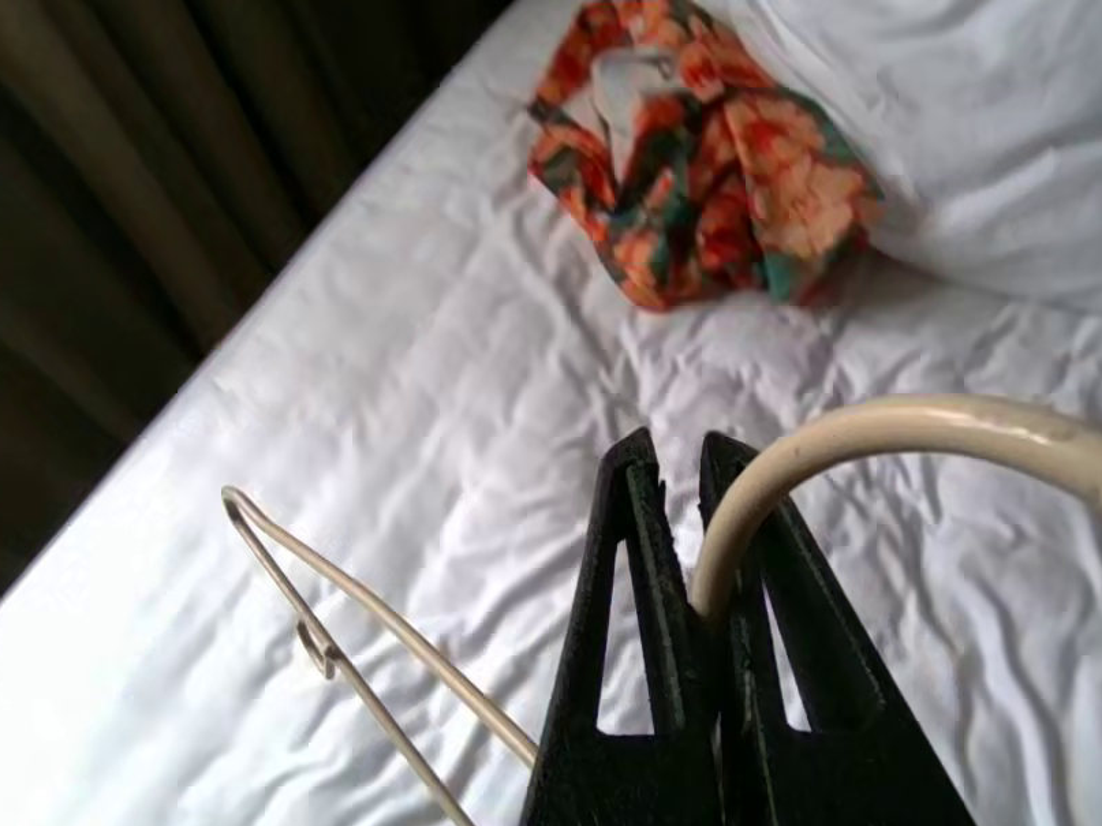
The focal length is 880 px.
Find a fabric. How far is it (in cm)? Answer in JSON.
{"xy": [138, 800], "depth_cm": 65.2}
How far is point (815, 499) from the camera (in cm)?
70.9
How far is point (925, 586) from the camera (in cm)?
65.4
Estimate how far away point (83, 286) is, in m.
1.512
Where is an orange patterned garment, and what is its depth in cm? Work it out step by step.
Pixel: (714, 186)
Edges: (596, 246), (772, 79)
Span in pixels = √((772 − 596)² + (246 − 79)²) = 243 px
True span ≈ 22.1 cm
Depth = focal length × true span ÷ span in pixels = 880 × 22.1 ÷ 243 = 80.0 cm
